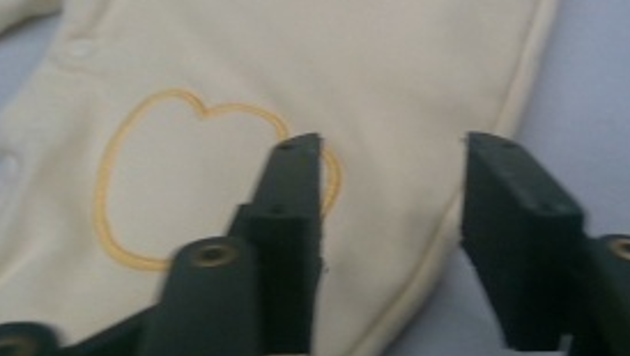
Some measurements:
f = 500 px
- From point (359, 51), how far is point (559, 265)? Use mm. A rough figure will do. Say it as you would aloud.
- One hundred twelve millimetres
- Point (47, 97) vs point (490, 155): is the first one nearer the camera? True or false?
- False
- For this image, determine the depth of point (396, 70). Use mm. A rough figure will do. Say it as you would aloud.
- One hundred sixty-one millimetres
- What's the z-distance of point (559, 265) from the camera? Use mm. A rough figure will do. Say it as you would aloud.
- Seventy-three millimetres
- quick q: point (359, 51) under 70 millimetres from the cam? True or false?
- False
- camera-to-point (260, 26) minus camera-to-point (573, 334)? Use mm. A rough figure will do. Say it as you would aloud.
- One hundred two millimetres
